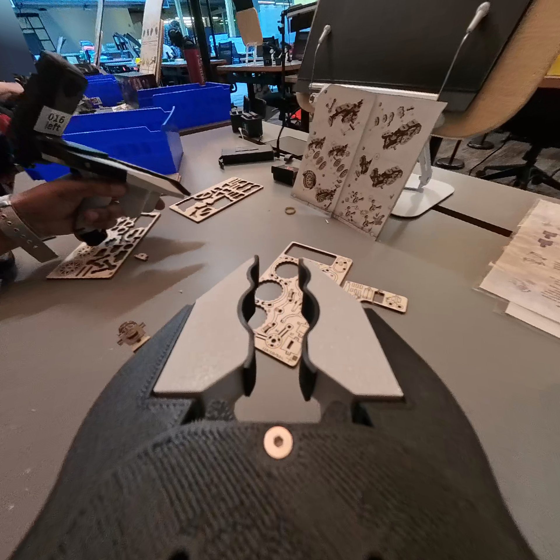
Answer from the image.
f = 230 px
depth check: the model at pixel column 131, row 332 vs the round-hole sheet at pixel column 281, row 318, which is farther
The round-hole sheet
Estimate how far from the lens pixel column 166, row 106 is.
77.6 centimetres
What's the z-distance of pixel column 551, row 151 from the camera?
237.5 centimetres
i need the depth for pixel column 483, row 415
17.7 centimetres
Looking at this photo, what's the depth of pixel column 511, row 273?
27.6 centimetres
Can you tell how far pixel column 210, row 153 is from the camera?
65.1 centimetres
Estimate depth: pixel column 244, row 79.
263.1 centimetres
